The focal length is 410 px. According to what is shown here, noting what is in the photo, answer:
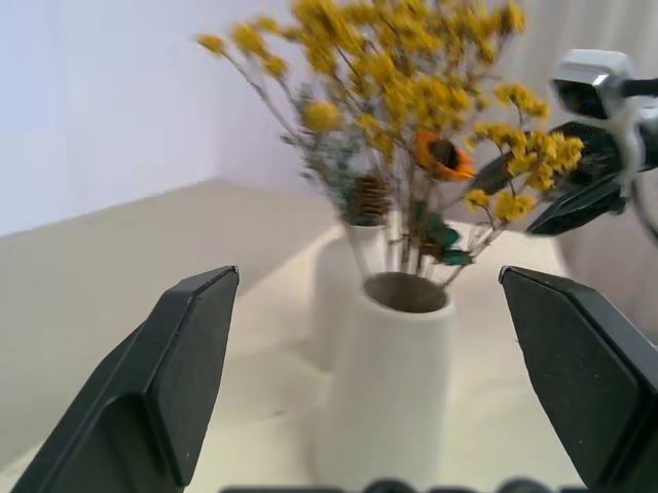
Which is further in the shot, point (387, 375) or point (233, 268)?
point (387, 375)

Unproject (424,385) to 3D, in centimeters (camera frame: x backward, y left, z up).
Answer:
(-22.6, -5.3, -7.7)

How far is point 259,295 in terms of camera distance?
0.49 meters

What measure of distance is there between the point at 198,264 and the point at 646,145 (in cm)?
49.6

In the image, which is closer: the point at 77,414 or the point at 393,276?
the point at 77,414

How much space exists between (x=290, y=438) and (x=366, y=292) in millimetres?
140

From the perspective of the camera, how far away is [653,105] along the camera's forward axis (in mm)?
272

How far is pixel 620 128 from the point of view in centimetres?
27.7

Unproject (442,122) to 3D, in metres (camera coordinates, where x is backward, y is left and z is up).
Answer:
(-0.205, -0.057, 0.064)

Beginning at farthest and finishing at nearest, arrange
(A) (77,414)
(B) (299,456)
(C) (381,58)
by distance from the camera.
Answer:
(B) (299,456)
(C) (381,58)
(A) (77,414)

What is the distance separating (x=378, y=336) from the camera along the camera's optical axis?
0.22 meters

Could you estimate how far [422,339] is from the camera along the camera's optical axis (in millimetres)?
215

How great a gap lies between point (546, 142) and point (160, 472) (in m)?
0.21

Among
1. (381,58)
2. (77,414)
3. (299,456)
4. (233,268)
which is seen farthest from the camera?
(299,456)

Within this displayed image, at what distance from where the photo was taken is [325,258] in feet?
1.17

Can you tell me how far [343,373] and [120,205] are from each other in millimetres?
668

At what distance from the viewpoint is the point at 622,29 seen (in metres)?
0.98

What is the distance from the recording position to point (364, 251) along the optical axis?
1.108 feet

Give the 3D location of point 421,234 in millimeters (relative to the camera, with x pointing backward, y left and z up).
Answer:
(-237, -54, 8)

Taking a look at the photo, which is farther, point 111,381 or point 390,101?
point 390,101

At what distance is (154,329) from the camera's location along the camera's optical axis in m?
0.07

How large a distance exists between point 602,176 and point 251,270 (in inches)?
16.09

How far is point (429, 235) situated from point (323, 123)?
12.3cm
